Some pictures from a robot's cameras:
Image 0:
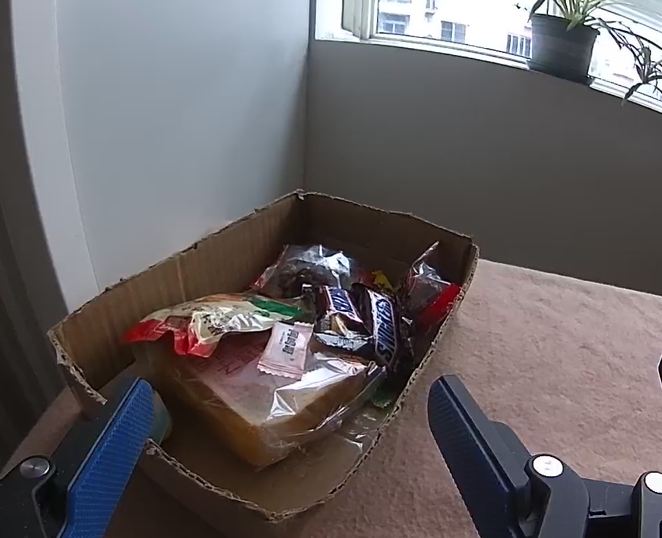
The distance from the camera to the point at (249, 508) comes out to 0.125 metres.
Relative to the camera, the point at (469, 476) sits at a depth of 0.083 metres.
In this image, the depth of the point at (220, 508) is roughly 0.137 metres.
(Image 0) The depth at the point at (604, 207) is 0.746 metres.
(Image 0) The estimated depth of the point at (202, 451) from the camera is 0.202 metres.
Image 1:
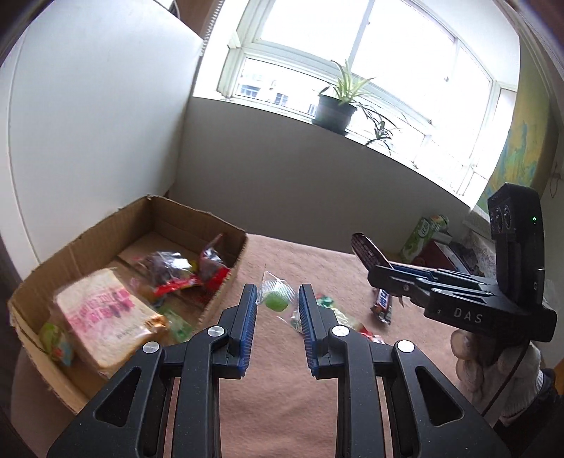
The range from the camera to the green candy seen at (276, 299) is 0.122 metres.
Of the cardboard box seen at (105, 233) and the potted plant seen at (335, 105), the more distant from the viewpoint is the potted plant.
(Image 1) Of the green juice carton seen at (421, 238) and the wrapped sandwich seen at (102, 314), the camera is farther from the green juice carton.
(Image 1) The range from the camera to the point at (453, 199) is 0.864 metres.
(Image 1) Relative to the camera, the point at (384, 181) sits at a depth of 0.790 metres.
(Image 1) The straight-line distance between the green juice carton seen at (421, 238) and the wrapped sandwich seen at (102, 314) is 1.144 metres.
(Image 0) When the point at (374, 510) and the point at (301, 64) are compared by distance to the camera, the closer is the point at (374, 510).
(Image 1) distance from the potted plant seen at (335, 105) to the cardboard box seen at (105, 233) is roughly 0.727 metres
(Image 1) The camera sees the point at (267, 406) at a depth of 0.154 metres.
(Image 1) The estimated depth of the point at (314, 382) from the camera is 0.187 metres.
